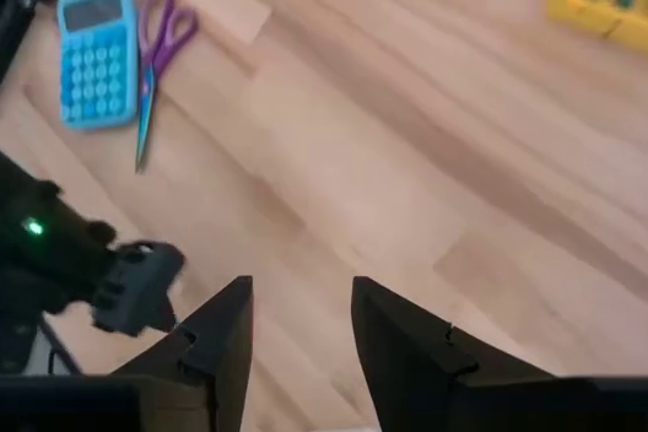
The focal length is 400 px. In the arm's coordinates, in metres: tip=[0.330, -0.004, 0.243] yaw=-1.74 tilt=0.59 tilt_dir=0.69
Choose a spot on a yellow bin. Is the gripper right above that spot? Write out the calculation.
Yellow bin: at (628, 20)
Where the gripper would land: (417, 250)
Gap right in the image ≈ 0.124 m
Gap up in the image ≈ 0.142 m
Image right, in the arm's axes = (cos(yaw), sin(yaw)) = (cos(-1.74), sin(-1.74)) = (-0.168, -0.986)
Image up, in the arm's axes = (-sin(yaw), cos(yaw)) = (0.986, -0.168)
Move = gap right · image right + gap up · image up = 0.124 · (-0.168, -0.986) + 0.142 · (0.986, -0.168) = (0.119, -0.146) m
Target = tip + move = (0.330, -0.004) + (0.119, -0.146) = (0.449, -0.150) m
Length of the move = √(0.119² + (-0.146)²) = 0.188 m
Lined up (within 0.02 m)? 0.188 ≥ 0.02, so no
